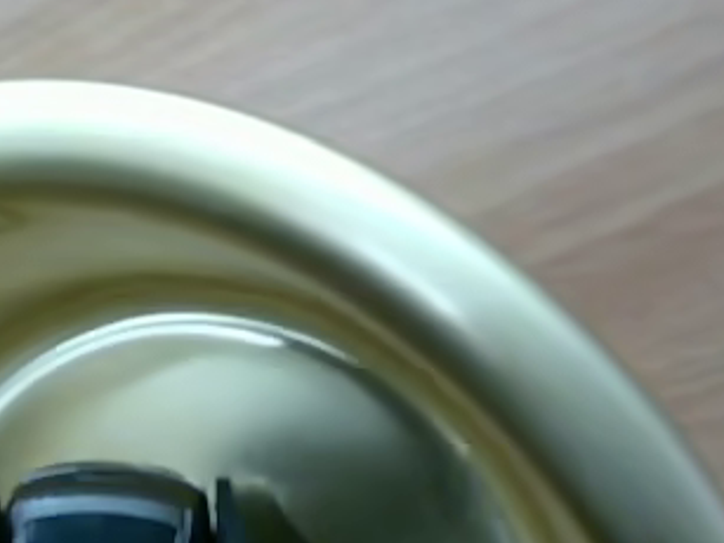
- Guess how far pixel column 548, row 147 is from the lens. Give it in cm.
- About 14.8 centimeters.
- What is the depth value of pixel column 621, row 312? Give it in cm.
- Roughly 14.5 centimeters from the viewpoint.
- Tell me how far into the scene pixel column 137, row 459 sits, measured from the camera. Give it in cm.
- It's 15.4 centimeters away.
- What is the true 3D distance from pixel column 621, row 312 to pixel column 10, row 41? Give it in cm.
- approx 11.9 centimeters
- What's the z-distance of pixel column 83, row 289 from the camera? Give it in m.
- Roughly 0.145 meters from the viewpoint.
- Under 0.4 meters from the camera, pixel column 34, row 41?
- yes
